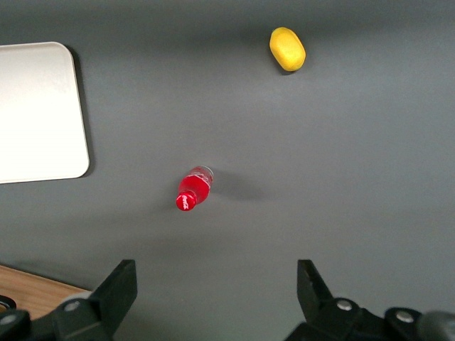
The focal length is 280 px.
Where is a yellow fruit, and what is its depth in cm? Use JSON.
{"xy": [287, 48], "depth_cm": 49.1}
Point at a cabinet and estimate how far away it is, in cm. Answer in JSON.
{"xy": [29, 295], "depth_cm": 55.5}
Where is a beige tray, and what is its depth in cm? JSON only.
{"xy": [35, 113], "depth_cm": 55.9}
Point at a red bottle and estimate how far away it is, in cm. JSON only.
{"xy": [194, 190], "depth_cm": 42.5}
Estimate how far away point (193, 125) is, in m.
0.564
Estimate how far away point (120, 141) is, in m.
0.569
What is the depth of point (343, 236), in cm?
60.5
